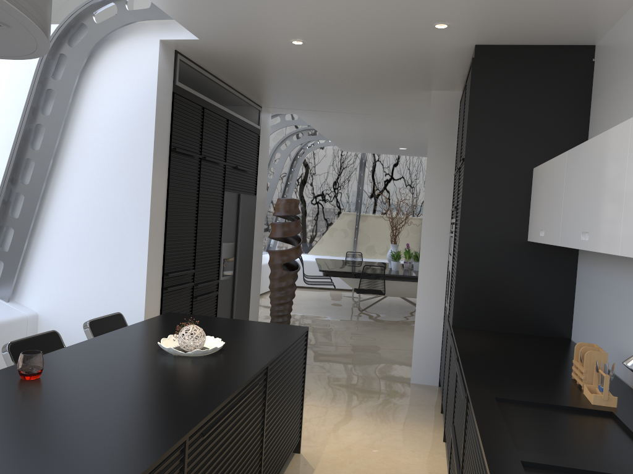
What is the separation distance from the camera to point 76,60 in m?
4.37

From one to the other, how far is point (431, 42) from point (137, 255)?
278 cm

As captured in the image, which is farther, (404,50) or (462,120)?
(462,120)

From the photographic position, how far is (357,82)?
206 inches

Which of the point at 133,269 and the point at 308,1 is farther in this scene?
the point at 133,269

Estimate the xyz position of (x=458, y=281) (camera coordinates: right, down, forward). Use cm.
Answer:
(103, 32, 398)

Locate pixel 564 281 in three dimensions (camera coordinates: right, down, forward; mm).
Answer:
(1735, 310, 3842)

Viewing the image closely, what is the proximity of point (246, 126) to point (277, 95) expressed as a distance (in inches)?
20.6

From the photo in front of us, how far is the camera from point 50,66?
442 centimetres

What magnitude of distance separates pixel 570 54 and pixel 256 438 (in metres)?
3.26

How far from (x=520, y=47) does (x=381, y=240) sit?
868 centimetres

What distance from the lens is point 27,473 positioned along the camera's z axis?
4.80ft

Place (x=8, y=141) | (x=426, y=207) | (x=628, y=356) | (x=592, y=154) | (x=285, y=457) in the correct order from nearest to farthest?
(x=592, y=154)
(x=628, y=356)
(x=285, y=457)
(x=8, y=141)
(x=426, y=207)

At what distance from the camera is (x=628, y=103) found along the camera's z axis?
3.05m

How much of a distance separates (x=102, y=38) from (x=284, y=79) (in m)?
1.70

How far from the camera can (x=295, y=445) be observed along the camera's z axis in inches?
139

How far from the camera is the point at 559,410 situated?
232cm

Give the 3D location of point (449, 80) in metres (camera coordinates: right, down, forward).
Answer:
(1.20, -1.41, 4.95)

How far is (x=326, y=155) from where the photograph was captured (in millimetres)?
11789

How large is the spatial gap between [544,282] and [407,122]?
3.77 metres

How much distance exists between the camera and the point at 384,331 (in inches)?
312

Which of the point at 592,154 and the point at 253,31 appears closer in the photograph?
the point at 592,154

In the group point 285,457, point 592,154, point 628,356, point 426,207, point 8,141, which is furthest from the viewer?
point 426,207
